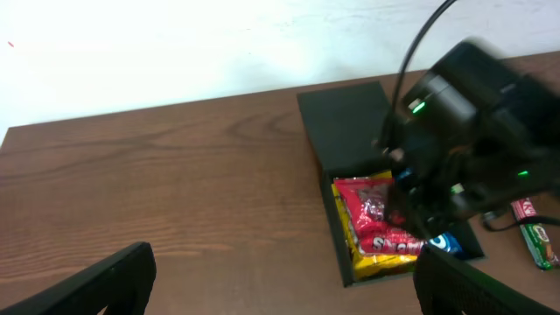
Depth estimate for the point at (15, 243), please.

526mm

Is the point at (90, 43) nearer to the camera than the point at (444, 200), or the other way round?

The point at (444, 200)

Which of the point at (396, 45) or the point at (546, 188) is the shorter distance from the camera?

The point at (546, 188)

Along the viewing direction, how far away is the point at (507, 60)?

696mm

